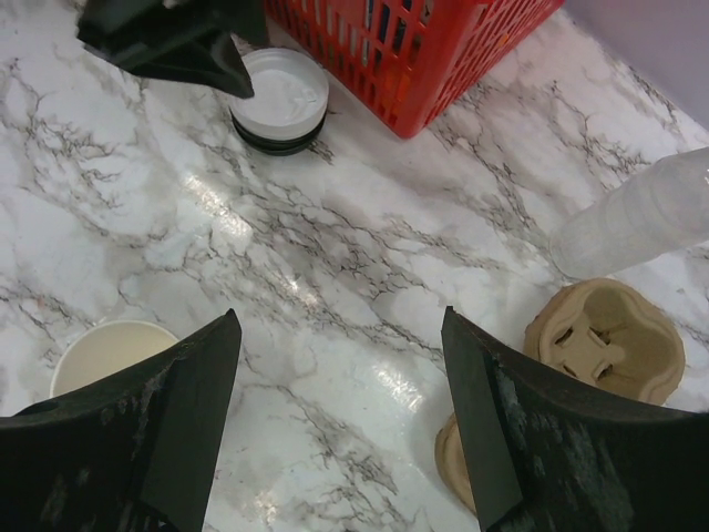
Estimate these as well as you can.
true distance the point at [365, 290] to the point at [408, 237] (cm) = 6.7
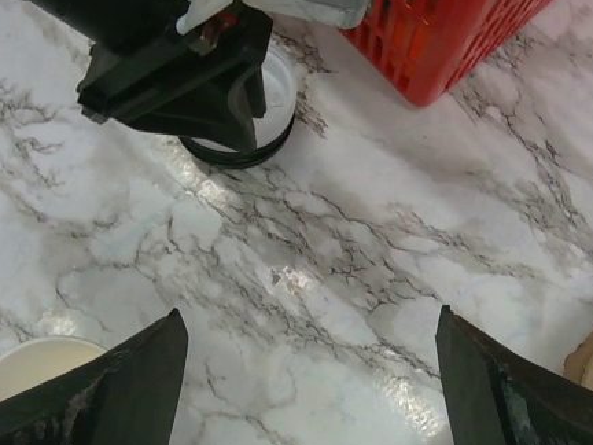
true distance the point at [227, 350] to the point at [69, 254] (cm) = 14.0
